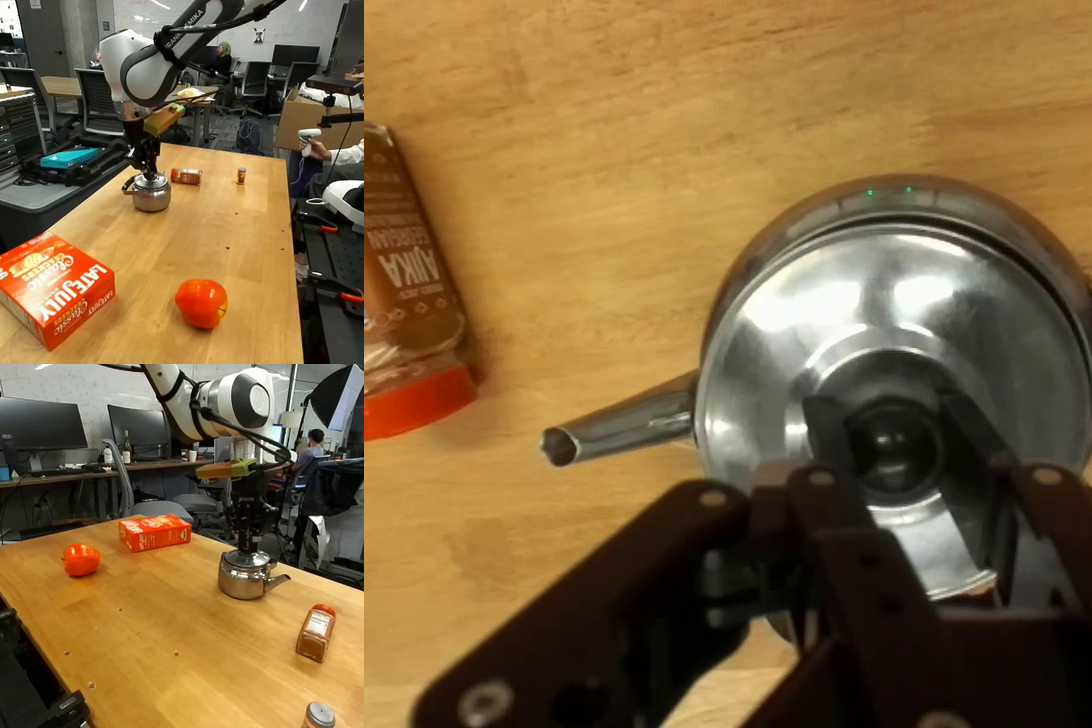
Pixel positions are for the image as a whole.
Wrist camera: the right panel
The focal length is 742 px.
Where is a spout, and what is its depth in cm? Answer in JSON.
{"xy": [622, 420], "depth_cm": 21.8}
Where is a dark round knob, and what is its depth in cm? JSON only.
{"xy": [894, 445], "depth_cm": 16.4}
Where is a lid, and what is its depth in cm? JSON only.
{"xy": [1023, 354], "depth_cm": 17.6}
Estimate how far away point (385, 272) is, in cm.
24.7
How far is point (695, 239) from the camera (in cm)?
26.3
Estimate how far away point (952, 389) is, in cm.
17.2
